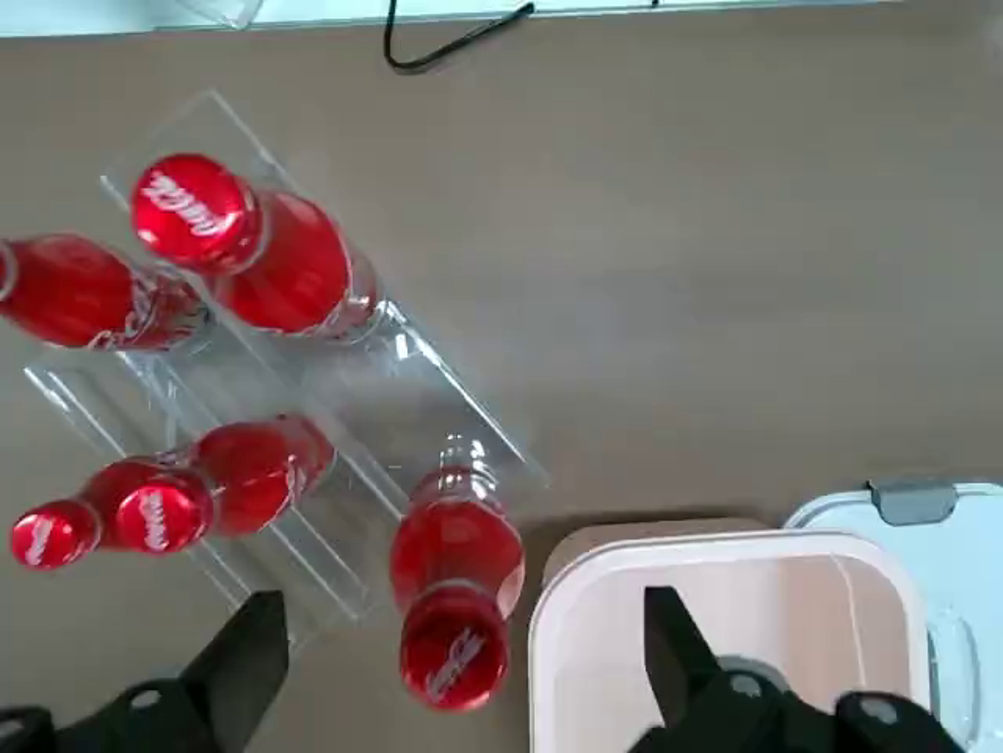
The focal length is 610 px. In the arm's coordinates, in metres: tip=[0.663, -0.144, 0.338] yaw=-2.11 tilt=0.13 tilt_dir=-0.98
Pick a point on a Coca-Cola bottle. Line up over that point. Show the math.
Coca-Cola bottle: pixel (453, 584)
Where the gripper would land: (470, 554)
Offset right in the picture ≈ -0.005 m
Offset up in the picture ≈ -0.004 m
Picture right, in the arm's axes = (cos(yaw), sin(yaw)) = (cos(-2.11), sin(-2.11)) = (-0.513, -0.858)
Picture up, in the arm's axes = (-sin(yaw), cos(yaw)) = (0.858, -0.513)
Move = offset right × picture right + offset up × picture up = -0.005 × (-0.513, -0.858) + (-0.004) × (0.858, -0.513) = (-0.001, 0.006) m
Goal = tip + move = (0.663, -0.144) + (-0.001, 0.006) = (0.662, -0.138) m
Distance to move = √((-0.001)² + 0.006²) = 0.006 m
Lined up already (within 0.02 m)? 0.006 < 0.02, so yes
